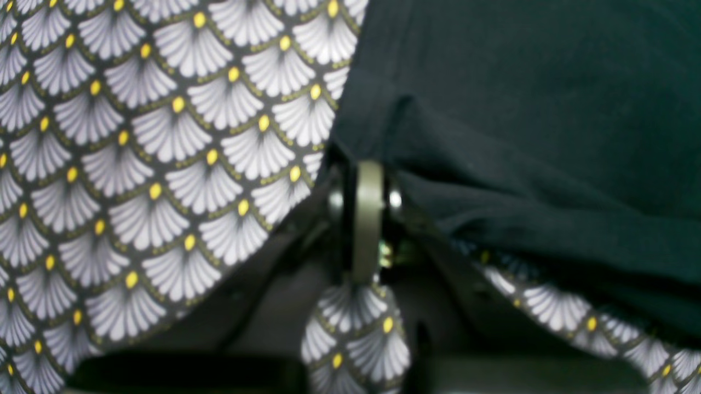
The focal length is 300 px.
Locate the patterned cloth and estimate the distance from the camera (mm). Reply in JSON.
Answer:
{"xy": [165, 164], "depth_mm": 135}

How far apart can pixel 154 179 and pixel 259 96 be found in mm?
61

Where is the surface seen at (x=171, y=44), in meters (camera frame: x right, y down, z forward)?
(-0.085, -0.072, 0.136)

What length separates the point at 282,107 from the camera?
14.0cm

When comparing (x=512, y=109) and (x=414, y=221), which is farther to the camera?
(x=512, y=109)

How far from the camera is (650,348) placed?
0.147 meters

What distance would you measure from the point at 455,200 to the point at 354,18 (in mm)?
98

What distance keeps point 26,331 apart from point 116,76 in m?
0.122

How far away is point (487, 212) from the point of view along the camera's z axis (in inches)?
5.15

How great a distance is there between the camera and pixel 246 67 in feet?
0.455

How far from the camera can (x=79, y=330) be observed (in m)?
0.130

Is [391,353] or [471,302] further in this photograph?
[391,353]

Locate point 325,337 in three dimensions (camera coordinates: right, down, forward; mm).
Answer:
(-14, 64, 138)

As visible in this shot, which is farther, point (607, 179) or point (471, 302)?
point (607, 179)

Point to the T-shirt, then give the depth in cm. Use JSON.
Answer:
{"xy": [521, 137], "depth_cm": 14.4}

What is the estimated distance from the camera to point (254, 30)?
139 millimetres

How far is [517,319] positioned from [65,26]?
0.209m

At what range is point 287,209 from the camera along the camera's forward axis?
0.140m

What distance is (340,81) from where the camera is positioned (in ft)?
0.465
